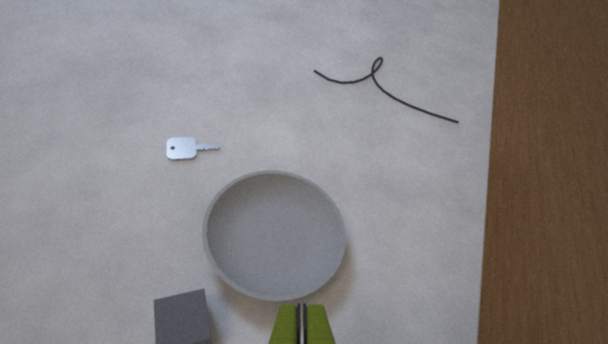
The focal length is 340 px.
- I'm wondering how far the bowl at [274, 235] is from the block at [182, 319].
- 8.5 cm
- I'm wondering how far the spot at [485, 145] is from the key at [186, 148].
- 30.3 cm
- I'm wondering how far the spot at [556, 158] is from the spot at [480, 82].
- 144.9 cm
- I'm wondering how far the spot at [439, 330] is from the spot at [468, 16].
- 51.3 cm
